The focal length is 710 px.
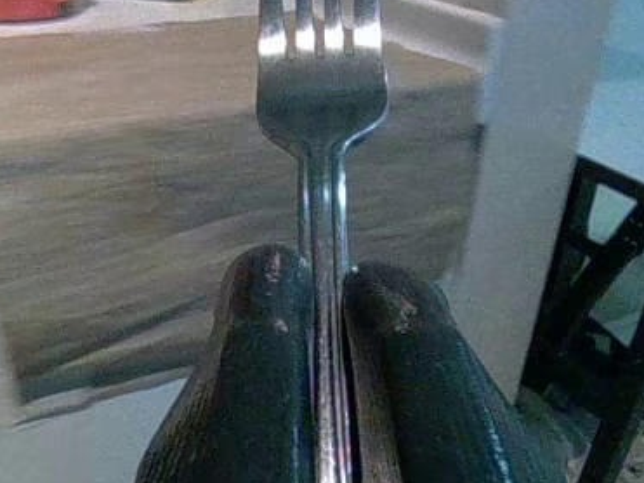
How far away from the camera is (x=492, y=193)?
51.1cm

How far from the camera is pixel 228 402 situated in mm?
66

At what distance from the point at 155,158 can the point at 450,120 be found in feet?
0.638

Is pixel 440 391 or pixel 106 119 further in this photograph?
pixel 106 119

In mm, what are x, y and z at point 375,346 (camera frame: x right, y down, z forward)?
(6, 11, 77)

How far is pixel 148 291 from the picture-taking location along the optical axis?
403 mm

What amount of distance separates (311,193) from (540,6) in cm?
38.8

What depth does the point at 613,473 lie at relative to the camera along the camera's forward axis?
2.332 ft

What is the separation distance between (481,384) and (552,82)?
458 mm

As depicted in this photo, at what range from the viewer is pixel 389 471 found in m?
0.063

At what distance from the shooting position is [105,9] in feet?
1.978

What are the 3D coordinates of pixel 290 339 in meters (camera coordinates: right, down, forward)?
(-0.004, 0.011, 0.077)

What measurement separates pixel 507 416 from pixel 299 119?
7.1 cm

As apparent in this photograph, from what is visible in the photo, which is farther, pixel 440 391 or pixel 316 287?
pixel 316 287

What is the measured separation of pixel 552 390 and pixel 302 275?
0.940 m

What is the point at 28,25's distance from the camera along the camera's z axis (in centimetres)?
54.6

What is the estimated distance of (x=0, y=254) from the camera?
0.349 m

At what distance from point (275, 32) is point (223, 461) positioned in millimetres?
95

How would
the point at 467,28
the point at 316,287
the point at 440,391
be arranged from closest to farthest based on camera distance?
the point at 440,391 → the point at 316,287 → the point at 467,28

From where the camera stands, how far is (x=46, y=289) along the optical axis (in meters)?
0.369

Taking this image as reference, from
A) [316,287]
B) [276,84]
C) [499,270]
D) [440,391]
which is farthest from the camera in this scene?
[499,270]

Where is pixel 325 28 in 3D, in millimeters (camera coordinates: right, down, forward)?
(0, -40, 134)

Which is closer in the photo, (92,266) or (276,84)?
(276,84)
